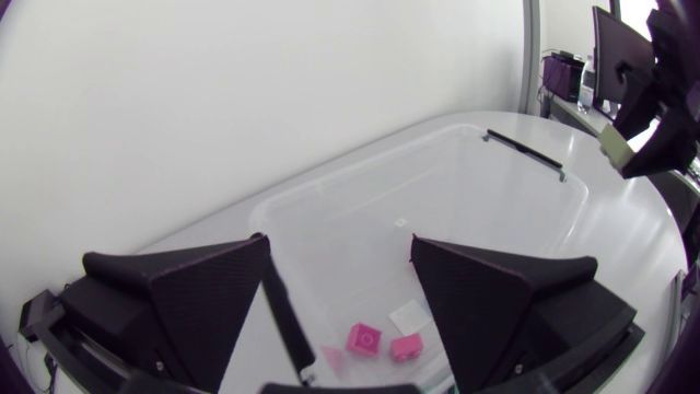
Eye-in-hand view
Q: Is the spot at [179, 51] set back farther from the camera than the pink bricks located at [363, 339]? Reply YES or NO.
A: YES
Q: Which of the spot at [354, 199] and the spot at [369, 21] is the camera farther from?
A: the spot at [369, 21]
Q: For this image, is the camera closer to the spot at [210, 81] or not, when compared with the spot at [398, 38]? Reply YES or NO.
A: YES
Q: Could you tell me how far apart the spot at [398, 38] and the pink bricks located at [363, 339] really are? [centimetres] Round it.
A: 66 cm
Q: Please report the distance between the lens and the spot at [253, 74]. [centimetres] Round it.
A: 43 cm
